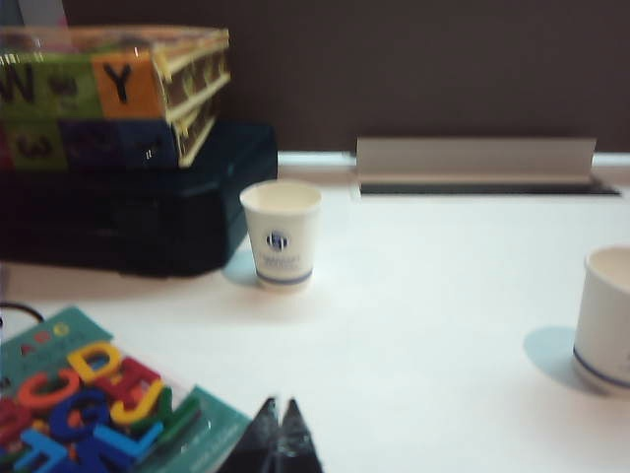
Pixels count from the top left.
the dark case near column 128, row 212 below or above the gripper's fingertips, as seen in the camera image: Above.
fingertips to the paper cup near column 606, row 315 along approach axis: 16.6 cm.
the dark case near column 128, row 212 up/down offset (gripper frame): Down 9.7 cm.
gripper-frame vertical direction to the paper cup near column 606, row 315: Down.
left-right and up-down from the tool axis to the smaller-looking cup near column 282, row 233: Left 2.8 cm, down 9.9 cm.
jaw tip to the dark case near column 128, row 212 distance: 35.8 cm.
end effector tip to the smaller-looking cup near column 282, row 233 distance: 28.5 cm.
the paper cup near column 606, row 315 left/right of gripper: Right.
